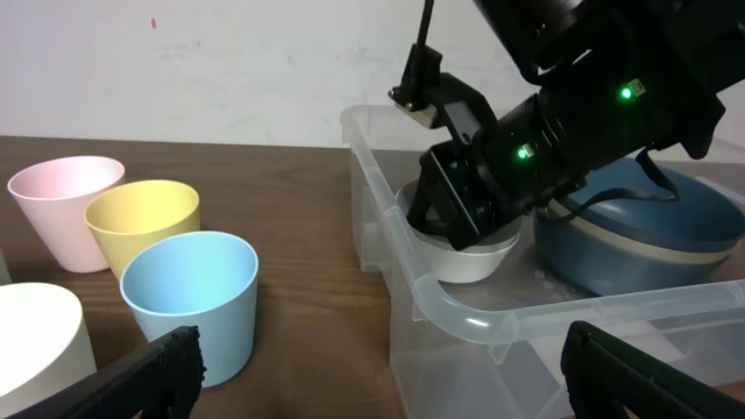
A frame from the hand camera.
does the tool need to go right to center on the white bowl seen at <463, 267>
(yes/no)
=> yes
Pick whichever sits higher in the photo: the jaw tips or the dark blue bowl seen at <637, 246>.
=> The dark blue bowl seen at <637, 246> is higher in the photo.
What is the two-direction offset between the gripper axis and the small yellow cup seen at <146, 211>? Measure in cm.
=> Go 19.1 centimeters left and 6.6 centimeters down.
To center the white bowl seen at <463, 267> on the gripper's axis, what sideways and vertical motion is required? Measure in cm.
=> It's 7.9 centimeters right and 12.0 centimeters down in the gripper's frame.
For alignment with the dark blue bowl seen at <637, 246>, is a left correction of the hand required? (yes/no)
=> no
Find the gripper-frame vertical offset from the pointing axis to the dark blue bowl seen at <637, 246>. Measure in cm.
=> It's 9.0 centimeters down.
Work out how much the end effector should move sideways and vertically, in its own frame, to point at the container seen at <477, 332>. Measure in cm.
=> To line the gripper up with the container seen at <477, 332> in its own frame, it should move 4.1 centimeters right and 3.7 centimeters down.
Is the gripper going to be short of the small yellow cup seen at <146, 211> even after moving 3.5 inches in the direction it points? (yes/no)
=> yes
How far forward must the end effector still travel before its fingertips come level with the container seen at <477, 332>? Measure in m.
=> About 0.043 meters.
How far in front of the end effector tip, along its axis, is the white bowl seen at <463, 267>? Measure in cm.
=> 20.8 centimeters or so.
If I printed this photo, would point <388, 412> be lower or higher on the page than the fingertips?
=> Point <388, 412> is lower in the photo.
